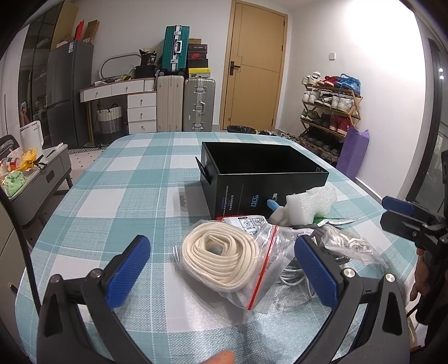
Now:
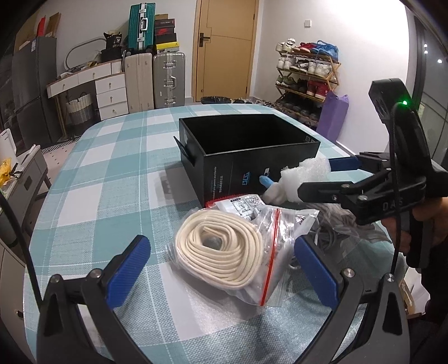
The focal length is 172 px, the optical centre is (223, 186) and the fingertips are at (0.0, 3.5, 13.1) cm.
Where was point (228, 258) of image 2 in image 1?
[225, 262]
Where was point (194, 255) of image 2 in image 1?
[196, 258]
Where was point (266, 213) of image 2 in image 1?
[265, 228]
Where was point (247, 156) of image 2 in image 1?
[257, 180]
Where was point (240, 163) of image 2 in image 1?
[251, 186]
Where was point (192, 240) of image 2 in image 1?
[198, 245]
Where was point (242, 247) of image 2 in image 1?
[240, 255]
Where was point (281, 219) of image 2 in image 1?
[278, 235]
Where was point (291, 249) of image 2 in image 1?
[282, 262]
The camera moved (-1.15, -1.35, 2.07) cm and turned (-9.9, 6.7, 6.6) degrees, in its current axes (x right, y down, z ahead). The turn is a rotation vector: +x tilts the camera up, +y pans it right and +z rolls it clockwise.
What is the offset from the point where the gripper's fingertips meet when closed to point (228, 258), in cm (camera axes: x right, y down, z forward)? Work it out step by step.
Match in image 1: (225, 262)
Lens distortion: small
With the camera's turn undone = (225, 262) rotated by (9.9, -6.7, -6.6) degrees = (212, 229)
Shift in y = 229 − 258 = -29 px
Pixels from centre = 229 − 186 = 43 px
Depth = (focal length × move down − pixels from centre × move ahead) / shift = (172 × (-1.35) − 43 × 2.07) / (-29) = (-232.2 − 89.01) / (-29) = -321.21 / (-29) = 11.1 cm
Right of the camera ≈ 0.4 cm
Down from the camera ≈ 5.0 cm
Offset = (right, down, depth) − fingertips = (0.4, 5.0, 11.1) − (0.0, 3.5, 13.1) = (0.4, 1.5, -2.0) cm
Between the fingers? yes
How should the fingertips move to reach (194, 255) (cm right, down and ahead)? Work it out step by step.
Match in image 1: (196, 258)
Lens distortion: small
With the camera's turn undone = (196, 258) rotated by (9.9, -6.7, -6.6) degrees = (184, 230)
Shift in y = 230 − 255 = -25 px
Pixels from centre = 230 − 186 = 44 px
Depth = (focal length × move down − pixels from centre × move ahead) / shift = (172 × (-1.35) − 44 × 2.07) / (-25) = (-232.2 − 91.08) / (-25) = -323.28 / (-25) = 12.9 cm
Right of the camera ≈ -2.3 cm
Down from the camera ≈ 5.6 cm
Offset = (right, down, depth) − fingertips = (-2.3, 5.6, 12.9) − (0.0, 3.5, 13.1) = (-2.3, 2.1, -0.2) cm
Between the fingers? no
